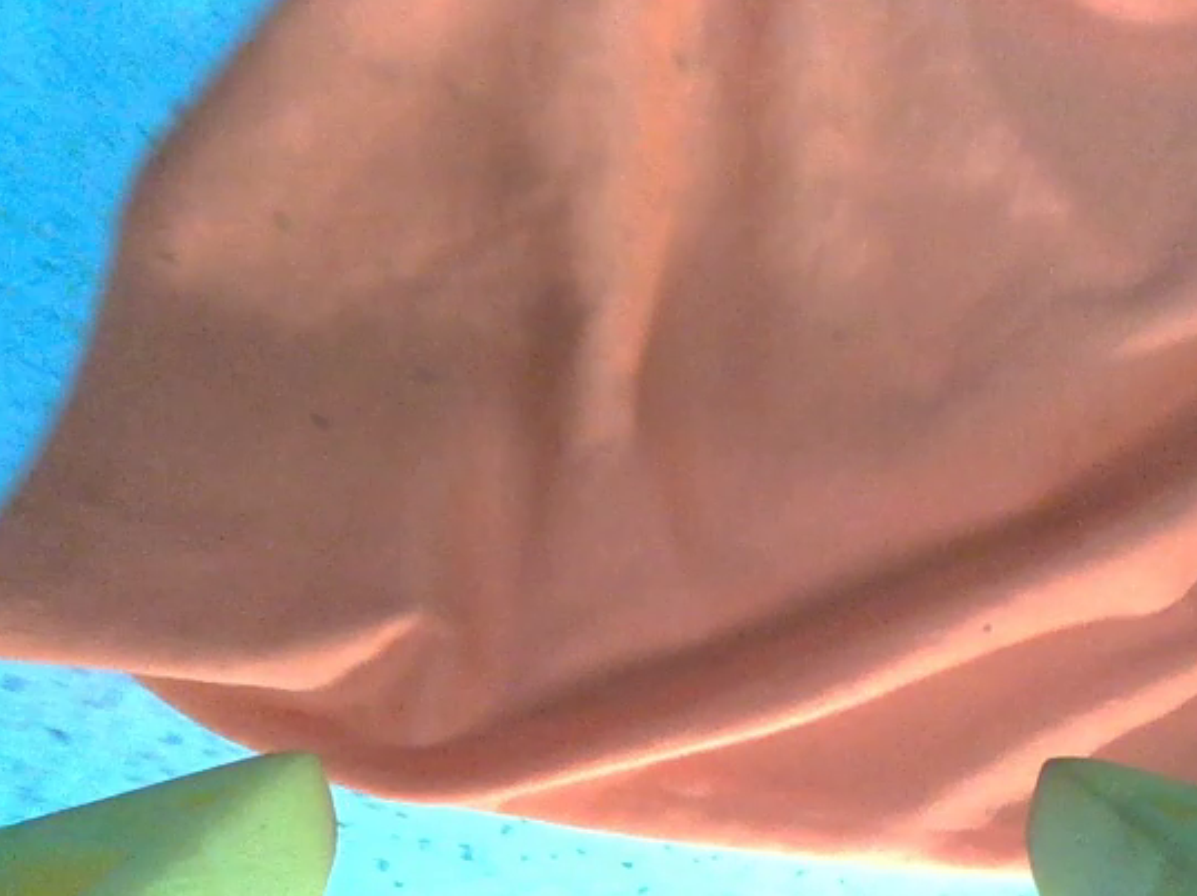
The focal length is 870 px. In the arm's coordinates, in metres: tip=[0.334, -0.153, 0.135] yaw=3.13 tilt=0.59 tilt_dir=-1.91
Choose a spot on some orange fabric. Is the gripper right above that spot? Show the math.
Orange fabric: pixel (737, 399)
Where the gripper would land: (572, 665)
Gap right in the picture ≈ 0.042 m
Gap up in the picture ≈ 0.068 m
Picture right, in the arm's axes = (cos(yaw), sin(yaw)) = (cos(3.13), sin(3.13)) = (-1.000, 0.012)
Picture up, in the arm's axes = (-sin(yaw), cos(yaw)) = (-0.012, -1.000)
Move = gap right · picture right + gap up · picture up = 0.042 · (-1.000, 0.012) + 0.068 · (-0.012, -1.000) = (-0.043, -0.067) m
New position = tip + move = (0.334, -0.153) + (-0.043, -0.067) = (0.291, -0.220) m
Distance to move = √((-0.043)² + (-0.067)²) = 0.080 m
Lined up (within 0.02 m)? 0.080 ≥ 0.02, so no
